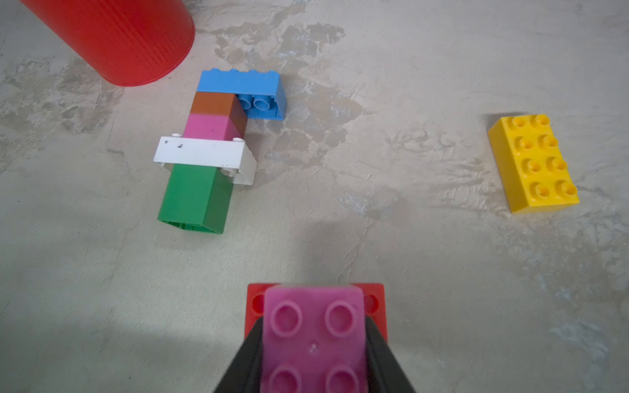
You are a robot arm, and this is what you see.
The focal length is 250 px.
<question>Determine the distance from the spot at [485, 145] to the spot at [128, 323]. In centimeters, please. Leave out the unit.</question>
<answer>29.5</answer>
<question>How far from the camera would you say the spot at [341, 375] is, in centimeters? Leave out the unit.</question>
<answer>7.0</answer>
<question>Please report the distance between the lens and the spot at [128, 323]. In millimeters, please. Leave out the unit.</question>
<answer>183</answer>
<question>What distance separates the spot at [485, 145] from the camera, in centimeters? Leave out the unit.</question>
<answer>20.4</answer>
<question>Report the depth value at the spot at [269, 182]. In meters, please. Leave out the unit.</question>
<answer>0.208</answer>
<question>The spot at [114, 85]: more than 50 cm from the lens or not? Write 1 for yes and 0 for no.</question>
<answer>0</answer>
